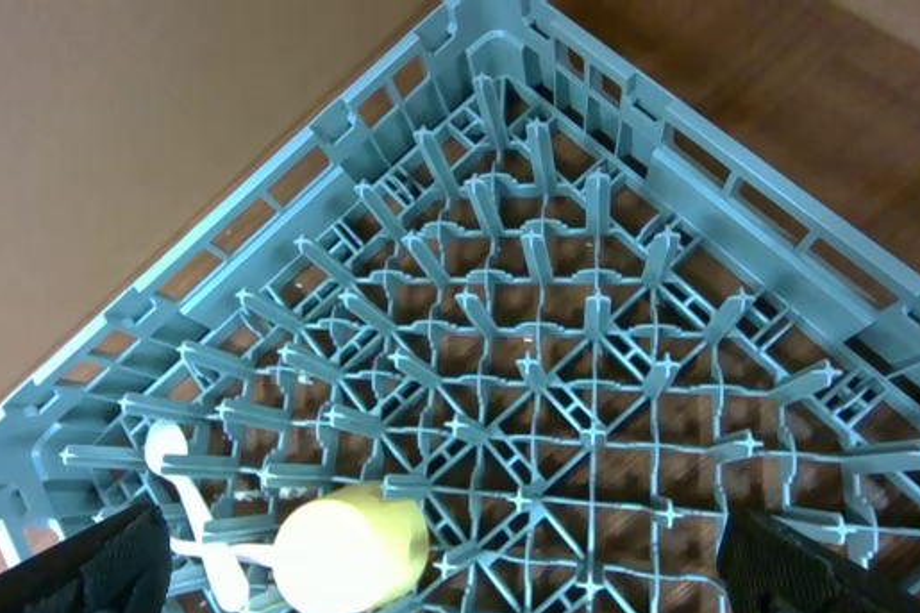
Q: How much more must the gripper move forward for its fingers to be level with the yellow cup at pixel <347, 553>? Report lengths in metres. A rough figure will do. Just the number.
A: 0.14
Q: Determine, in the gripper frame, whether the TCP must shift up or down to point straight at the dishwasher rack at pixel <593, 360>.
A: down
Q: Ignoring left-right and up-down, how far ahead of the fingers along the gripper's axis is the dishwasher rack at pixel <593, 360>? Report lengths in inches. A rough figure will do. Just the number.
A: 11
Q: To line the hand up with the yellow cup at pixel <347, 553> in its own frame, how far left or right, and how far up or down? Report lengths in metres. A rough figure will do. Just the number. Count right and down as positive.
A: -0.05, +0.16
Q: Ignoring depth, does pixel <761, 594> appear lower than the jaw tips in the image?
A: yes
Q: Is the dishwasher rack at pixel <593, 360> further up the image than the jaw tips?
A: yes
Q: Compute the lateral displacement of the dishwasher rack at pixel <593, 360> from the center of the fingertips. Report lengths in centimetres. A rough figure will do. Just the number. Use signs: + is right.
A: +10
